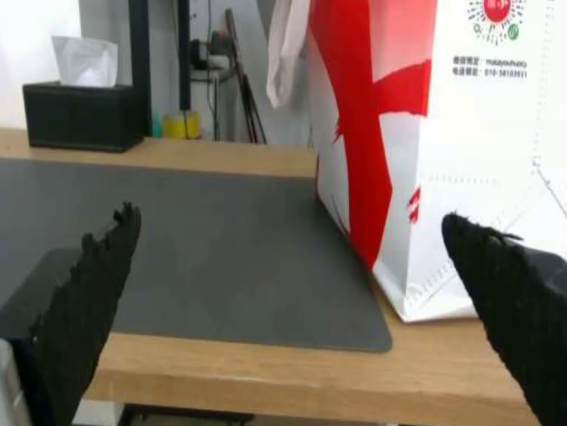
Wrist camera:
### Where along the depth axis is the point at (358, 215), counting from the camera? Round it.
The camera is separated from the point at (358, 215) by 34cm.

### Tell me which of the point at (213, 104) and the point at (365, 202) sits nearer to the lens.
In the comparison between the point at (213, 104) and the point at (365, 202), the closer to the camera is the point at (365, 202).

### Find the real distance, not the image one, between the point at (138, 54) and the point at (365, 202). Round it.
The real-world distance between the point at (138, 54) and the point at (365, 202) is approximately 84cm.

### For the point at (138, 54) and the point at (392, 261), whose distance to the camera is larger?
Measured from the camera, the farther of the point at (138, 54) and the point at (392, 261) is the point at (138, 54).

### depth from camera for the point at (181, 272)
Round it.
The camera depth at the point at (181, 272) is 35cm.

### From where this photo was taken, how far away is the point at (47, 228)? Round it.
The range from the camera to the point at (47, 228) is 42cm.

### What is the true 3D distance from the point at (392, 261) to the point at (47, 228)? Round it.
The estimated distance from the point at (47, 228) to the point at (392, 261) is 39cm.

